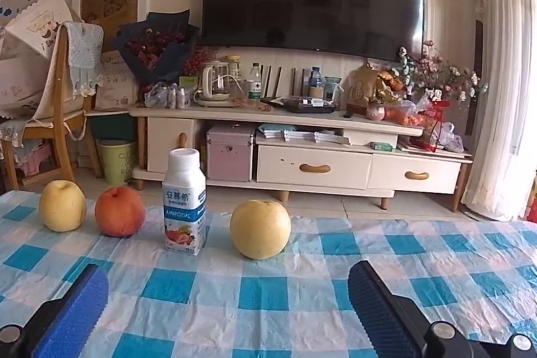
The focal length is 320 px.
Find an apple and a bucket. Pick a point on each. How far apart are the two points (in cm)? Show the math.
Apple: pixel (119, 207), depth ≈ 42.7 cm
Bucket: pixel (116, 154), depth ≈ 164.6 cm
Difference across the image ≈ 50.3 cm
Depth difference = 164.6 - 42.7 = 121.9 cm
Straight-line distance = √(difference across the image² + depth difference²) = √(50.3² + 121.9²) = 131.9 cm
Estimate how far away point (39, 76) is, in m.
1.304
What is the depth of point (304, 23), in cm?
147.3
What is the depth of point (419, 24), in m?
1.355
